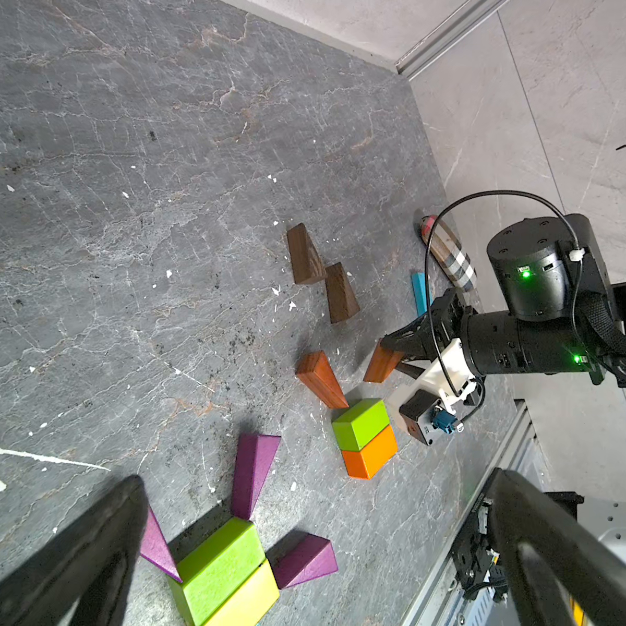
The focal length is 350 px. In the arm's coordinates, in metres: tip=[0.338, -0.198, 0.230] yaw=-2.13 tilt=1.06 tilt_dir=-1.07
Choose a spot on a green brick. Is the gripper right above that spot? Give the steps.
Green brick: at (226, 559)
Where the gripper would land: (119, 471)
Gap right in the picture ~ 0.074 m
Gap up in the picture ~ -0.055 m
Picture right, in the arm's axes = (cos(yaw), sin(yaw)) = (cos(-2.13), sin(-2.13)) = (-0.531, -0.848)
Picture up, in the arm's axes = (-sin(yaw), cos(yaw)) = (0.848, -0.531)
Move = gap right * picture right + gap up * picture up = 0.074 * (-0.531, -0.848) + (-0.055) * (0.848, -0.531) = (-0.086, -0.034) m
Goal = tip + move = (0.338, -0.198) + (-0.086, -0.034) = (0.252, -0.232) m
Length of the move = sqrt((-0.086)**2 + (-0.034)**2) = 0.092 m
Lined up (within 0.02 m)? 0.092 >= 0.02, so no
